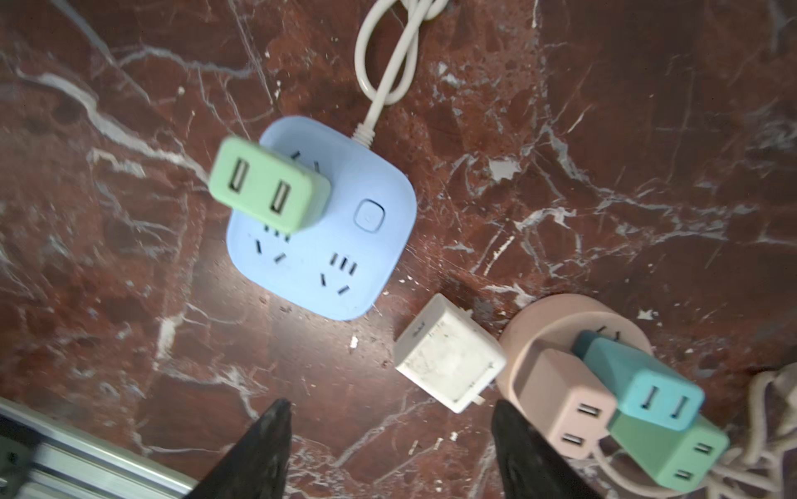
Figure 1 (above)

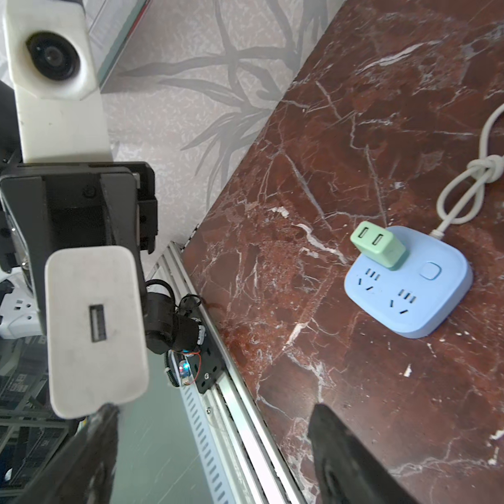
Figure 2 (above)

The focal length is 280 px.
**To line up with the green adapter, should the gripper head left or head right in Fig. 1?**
Left

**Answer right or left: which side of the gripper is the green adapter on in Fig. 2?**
Right

